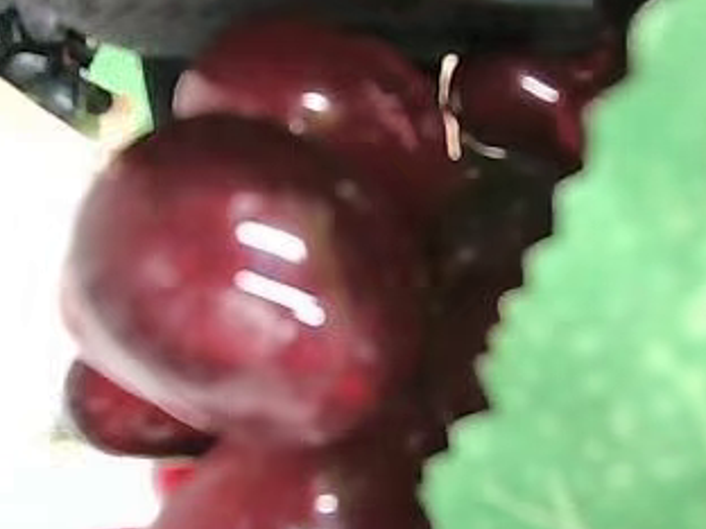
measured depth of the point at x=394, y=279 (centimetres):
6.3
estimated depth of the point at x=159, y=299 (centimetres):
5.9
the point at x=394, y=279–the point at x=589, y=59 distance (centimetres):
2.9
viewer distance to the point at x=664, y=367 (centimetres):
4.8
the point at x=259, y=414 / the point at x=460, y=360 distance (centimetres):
2.0
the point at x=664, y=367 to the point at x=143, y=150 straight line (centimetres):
4.7
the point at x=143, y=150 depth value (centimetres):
6.3
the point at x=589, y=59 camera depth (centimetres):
6.8
